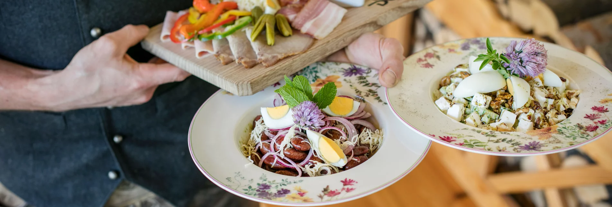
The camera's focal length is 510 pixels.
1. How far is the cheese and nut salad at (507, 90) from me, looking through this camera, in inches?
The depth is 23.1 inches.
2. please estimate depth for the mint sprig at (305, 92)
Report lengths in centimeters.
Close to 57.9 centimeters.
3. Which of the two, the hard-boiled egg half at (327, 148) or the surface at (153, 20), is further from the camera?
The surface at (153, 20) is deeper.
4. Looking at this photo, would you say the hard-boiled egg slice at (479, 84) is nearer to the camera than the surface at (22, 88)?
yep
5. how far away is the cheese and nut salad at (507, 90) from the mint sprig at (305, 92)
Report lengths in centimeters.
I get 23.5 centimeters.
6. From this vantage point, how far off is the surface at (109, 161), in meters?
The depth is 0.784 meters.
